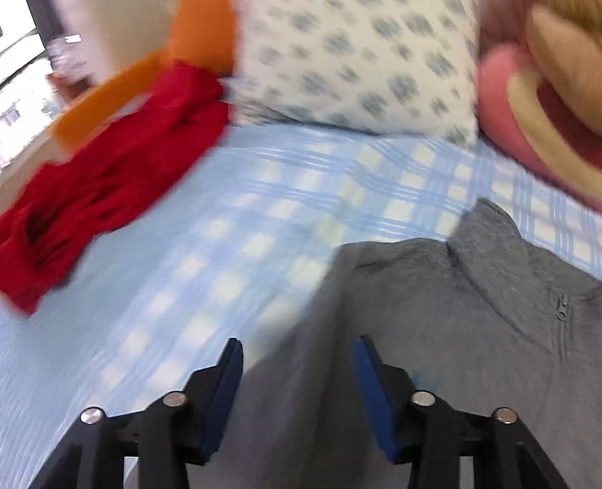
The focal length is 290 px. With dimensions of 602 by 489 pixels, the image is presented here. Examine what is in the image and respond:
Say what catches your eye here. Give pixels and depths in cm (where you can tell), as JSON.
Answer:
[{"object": "brown plush toy", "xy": [592, 26]}, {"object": "pink cushion", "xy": [573, 144]}, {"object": "grey zip-neck sweater", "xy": [488, 333], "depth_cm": 17.0}, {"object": "patterned pillow", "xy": [356, 40], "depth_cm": 30.1}, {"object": "crumpled red garment", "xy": [111, 167], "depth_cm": 38.8}, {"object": "blue-checked bed sheet", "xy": [300, 181], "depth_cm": 32.9}]

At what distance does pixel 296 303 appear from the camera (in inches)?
9.52

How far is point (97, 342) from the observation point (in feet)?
0.837

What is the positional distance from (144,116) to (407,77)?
444 millimetres

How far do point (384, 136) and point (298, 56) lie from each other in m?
0.161

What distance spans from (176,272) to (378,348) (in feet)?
0.717

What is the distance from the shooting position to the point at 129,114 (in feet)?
1.497

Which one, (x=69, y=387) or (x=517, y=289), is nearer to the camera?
(x=517, y=289)

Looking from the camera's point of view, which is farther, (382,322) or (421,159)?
(421,159)

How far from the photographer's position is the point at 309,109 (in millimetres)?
394

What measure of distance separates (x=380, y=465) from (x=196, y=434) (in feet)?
0.421

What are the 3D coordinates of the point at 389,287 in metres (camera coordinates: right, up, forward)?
(0.068, -0.032, 0.216)

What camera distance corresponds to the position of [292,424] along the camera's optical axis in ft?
0.505

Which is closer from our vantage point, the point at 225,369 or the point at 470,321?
the point at 225,369

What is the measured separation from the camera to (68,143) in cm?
59.8

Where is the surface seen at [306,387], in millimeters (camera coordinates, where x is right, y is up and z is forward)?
(3, -89, 167)

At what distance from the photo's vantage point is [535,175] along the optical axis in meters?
0.296

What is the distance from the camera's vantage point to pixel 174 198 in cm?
37.8
